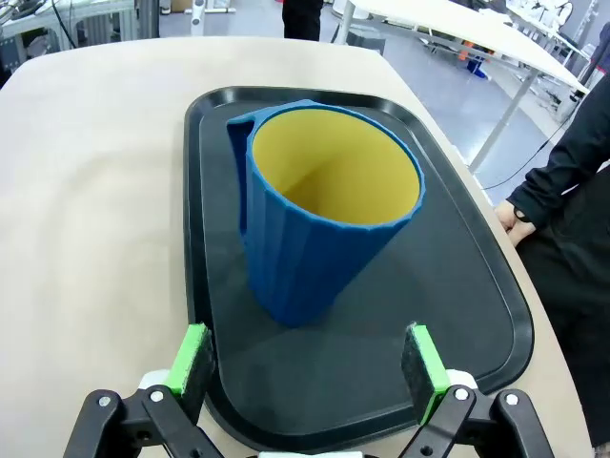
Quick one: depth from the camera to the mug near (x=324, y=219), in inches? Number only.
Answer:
5.0
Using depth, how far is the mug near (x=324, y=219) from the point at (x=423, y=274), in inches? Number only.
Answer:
6.6
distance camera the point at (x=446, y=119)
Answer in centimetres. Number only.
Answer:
228.9
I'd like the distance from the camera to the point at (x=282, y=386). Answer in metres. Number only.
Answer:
0.194
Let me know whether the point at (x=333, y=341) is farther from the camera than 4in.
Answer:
yes
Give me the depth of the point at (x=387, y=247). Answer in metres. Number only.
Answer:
0.273
